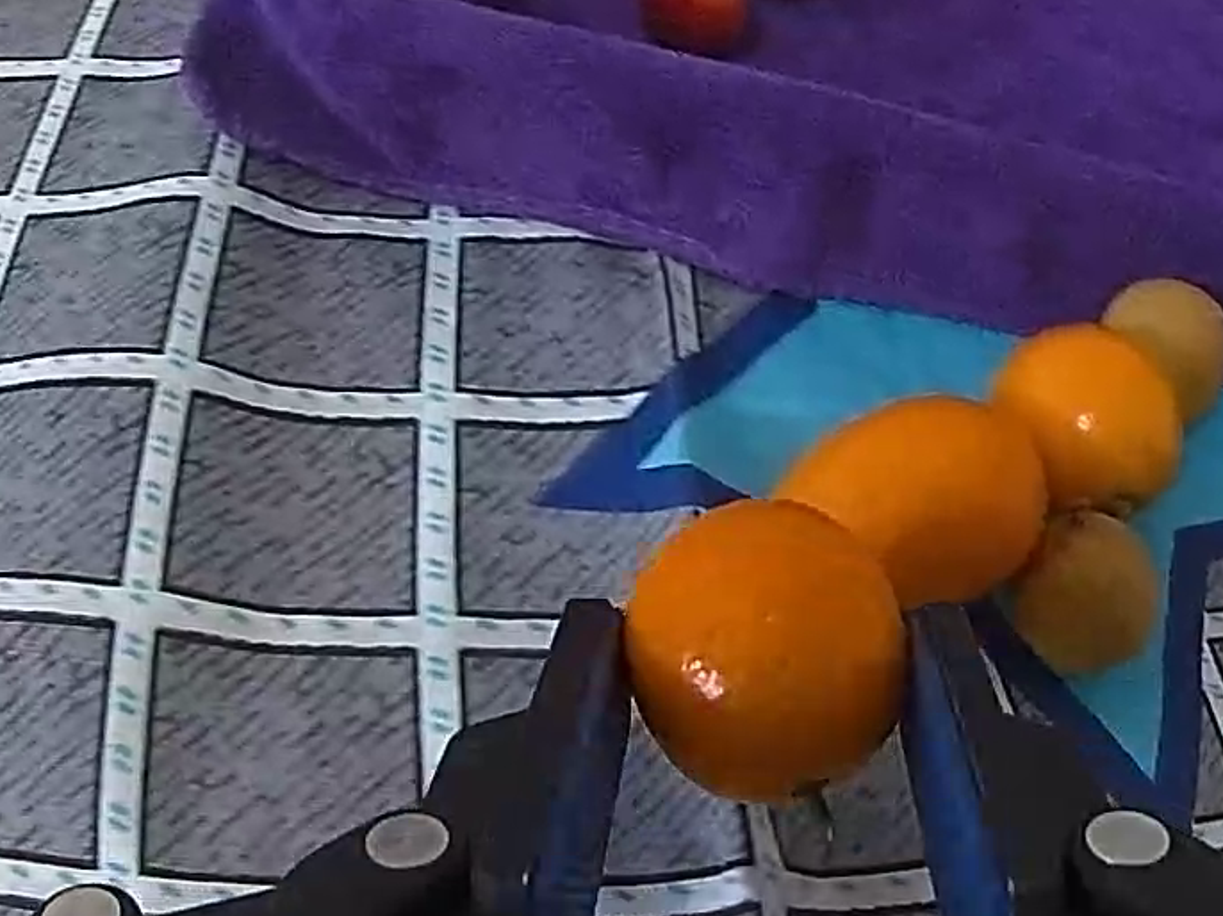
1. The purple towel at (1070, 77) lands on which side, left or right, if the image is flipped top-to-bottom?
Right
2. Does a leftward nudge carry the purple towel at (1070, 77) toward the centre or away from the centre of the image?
Toward the centre
